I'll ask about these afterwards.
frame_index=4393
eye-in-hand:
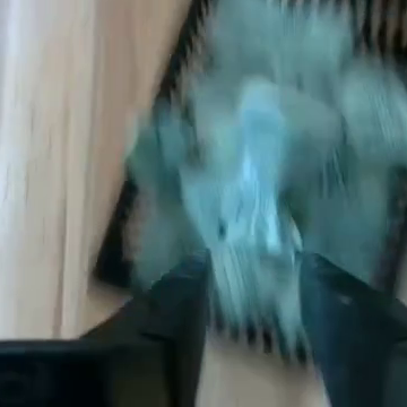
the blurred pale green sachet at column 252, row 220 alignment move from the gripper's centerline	0.001 m left and 0.005 m up
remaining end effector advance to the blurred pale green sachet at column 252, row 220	0.027 m
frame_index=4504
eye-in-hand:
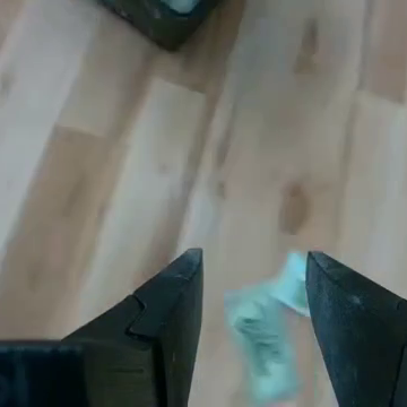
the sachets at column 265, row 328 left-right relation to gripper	right
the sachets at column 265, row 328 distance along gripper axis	0.074 m
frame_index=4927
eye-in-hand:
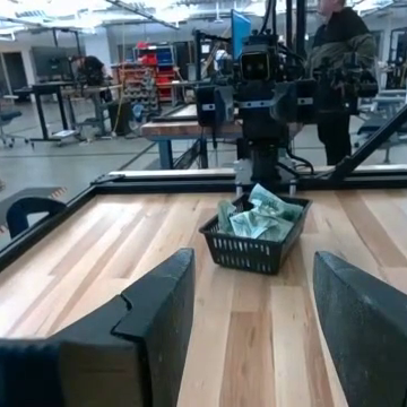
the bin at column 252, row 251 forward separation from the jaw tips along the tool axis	0.302 m
